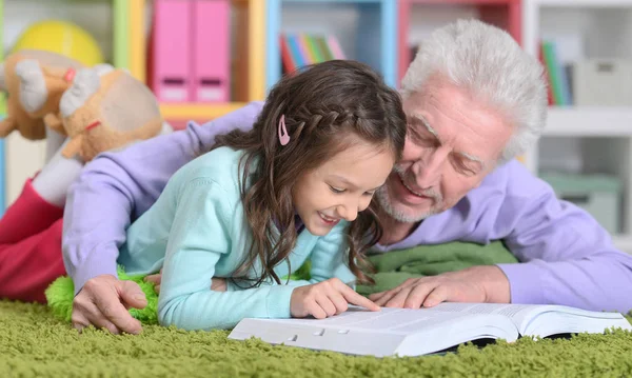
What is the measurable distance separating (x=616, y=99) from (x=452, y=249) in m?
2.06

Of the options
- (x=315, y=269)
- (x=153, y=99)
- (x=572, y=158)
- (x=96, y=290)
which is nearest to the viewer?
(x=96, y=290)

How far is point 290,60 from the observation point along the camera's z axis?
10.7ft

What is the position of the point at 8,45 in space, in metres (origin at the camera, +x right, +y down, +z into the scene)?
(-1.21, -0.57, 3.46)

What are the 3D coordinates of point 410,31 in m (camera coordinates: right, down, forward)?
(0.40, -0.67, 3.71)

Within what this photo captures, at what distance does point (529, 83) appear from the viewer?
62.4 inches

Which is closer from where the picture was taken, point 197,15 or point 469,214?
point 469,214

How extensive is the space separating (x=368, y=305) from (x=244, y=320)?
172 mm

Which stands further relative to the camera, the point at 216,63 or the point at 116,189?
the point at 216,63

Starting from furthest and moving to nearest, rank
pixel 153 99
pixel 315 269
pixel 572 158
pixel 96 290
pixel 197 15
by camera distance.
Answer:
1. pixel 572 158
2. pixel 197 15
3. pixel 153 99
4. pixel 315 269
5. pixel 96 290

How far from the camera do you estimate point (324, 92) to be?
4.19 feet

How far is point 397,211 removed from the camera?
1.59m

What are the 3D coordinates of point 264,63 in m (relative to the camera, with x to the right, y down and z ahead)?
(-0.19, -0.47, 3.26)

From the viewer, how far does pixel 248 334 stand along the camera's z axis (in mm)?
1134

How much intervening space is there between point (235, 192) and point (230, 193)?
0.01 metres

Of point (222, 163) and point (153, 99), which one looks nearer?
point (222, 163)

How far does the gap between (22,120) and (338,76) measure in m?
0.98

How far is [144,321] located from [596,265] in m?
0.81

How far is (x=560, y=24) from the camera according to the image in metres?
3.79

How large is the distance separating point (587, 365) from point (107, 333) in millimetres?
631

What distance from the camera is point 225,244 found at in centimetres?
129

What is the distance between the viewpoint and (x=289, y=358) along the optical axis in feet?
3.22

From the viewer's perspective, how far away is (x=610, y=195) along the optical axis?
11.4ft
